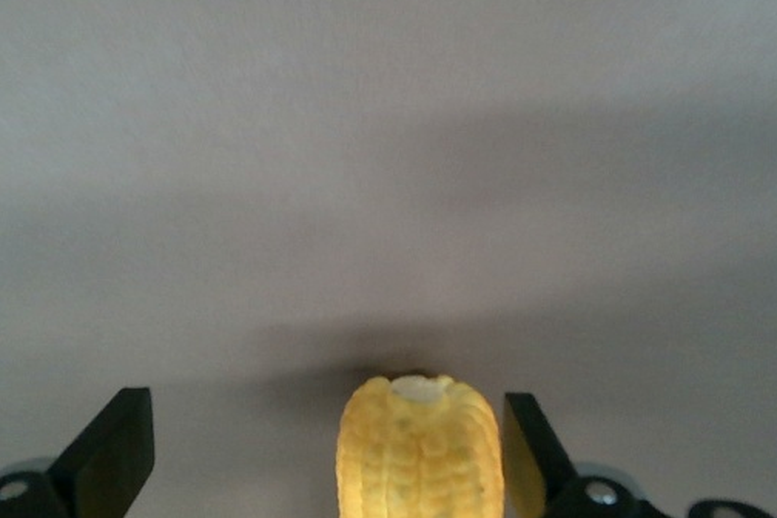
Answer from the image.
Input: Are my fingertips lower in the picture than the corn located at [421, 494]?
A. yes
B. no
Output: B
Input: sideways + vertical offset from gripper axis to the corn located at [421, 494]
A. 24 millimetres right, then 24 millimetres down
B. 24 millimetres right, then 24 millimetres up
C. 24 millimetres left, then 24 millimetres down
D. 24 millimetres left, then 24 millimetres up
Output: A
